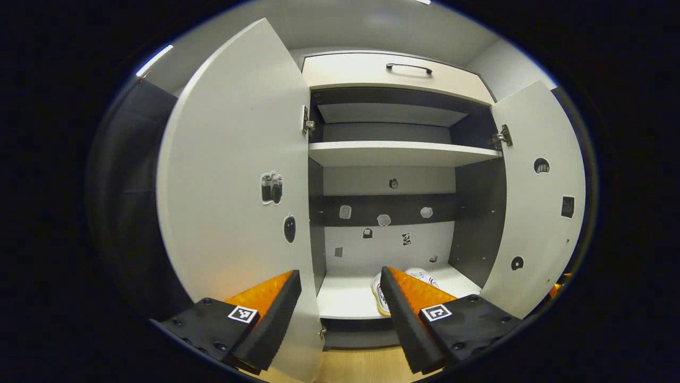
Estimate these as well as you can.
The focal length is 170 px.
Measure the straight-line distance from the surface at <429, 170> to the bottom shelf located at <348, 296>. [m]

Just about 0.566 m.

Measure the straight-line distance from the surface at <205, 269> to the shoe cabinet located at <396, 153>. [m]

Just about 0.429 m.

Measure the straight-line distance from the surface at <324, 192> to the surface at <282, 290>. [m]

Just about 0.494 m.

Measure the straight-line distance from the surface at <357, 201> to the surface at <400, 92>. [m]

Just about 0.417 m.

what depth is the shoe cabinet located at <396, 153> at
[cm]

39.5 cm, roughly.

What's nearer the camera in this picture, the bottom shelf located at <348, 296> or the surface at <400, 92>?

The surface at <400, 92> is the nearer one.

